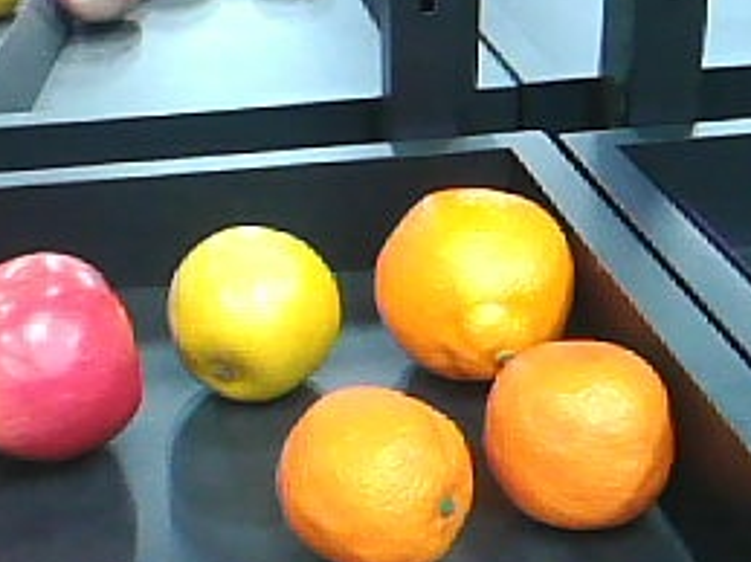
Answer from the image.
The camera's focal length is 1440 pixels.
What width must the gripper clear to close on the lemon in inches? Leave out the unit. 3.2
